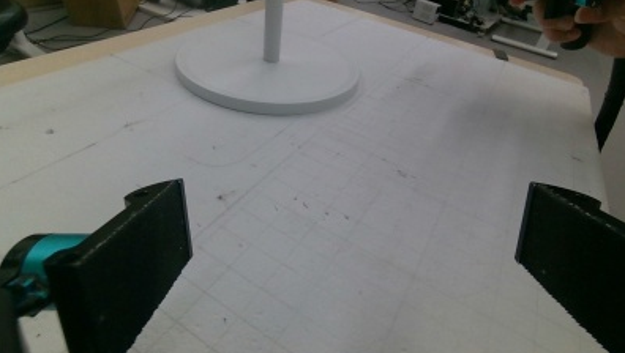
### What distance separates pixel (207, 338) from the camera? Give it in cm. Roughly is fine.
17 cm

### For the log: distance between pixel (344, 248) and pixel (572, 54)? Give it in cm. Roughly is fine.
343 cm

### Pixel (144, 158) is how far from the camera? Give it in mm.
262 mm

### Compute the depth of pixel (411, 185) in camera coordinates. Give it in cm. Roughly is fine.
28 cm

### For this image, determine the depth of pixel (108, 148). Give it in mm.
266 mm

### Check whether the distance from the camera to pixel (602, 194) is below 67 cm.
yes

